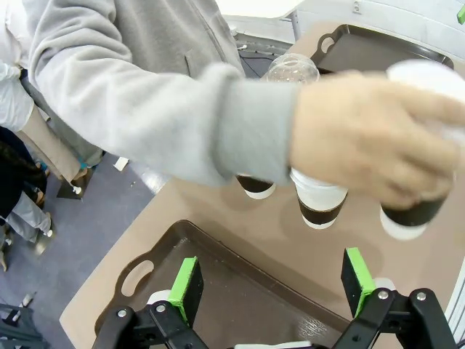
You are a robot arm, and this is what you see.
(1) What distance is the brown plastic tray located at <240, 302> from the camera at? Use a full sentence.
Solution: From the lens, the brown plastic tray located at <240, 302> is about 38.7cm away.
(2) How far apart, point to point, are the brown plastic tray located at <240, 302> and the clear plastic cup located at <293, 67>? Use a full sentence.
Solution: The real-world distance between the brown plastic tray located at <240, 302> and the clear plastic cup located at <293, 67> is approximately 39.0cm.
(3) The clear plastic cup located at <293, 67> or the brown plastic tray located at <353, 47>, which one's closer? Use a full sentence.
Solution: In the comparison between the brown plastic tray located at <353, 47> and the clear plastic cup located at <293, 67>, the closer to the camera is the clear plastic cup.
